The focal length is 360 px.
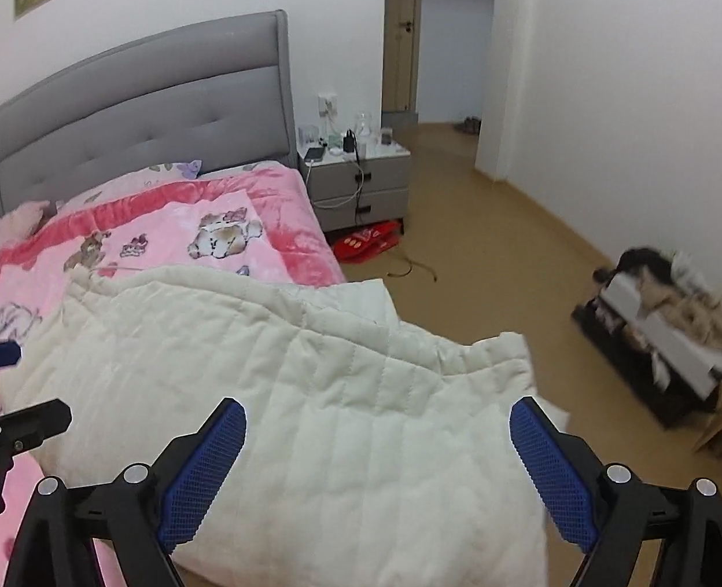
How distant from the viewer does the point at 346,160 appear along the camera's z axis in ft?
4.45

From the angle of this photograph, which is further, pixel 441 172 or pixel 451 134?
pixel 451 134

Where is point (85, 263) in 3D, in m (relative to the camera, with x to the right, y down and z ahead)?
(-0.814, -0.097, 0.818)

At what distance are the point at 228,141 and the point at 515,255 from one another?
1.40m

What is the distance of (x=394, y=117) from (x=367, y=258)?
2279 mm

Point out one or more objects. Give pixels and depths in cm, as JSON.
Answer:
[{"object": "grey tufted headboard", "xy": [148, 125], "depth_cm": 119.7}]

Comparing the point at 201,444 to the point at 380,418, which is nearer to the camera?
the point at 201,444

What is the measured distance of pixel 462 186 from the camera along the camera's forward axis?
2188 millimetres

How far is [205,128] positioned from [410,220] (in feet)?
3.63

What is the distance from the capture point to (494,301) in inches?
53.44

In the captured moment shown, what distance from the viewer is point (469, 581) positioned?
14.9 cm

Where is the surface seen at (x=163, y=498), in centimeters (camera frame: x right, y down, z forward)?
(-4.6, 4.6, 6.3)

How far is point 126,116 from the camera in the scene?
1.14 m

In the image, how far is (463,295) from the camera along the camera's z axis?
54.49 inches

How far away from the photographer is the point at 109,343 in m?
0.25

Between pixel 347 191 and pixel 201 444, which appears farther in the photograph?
pixel 347 191

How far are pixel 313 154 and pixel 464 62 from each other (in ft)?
8.73

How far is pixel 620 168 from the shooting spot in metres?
1.29
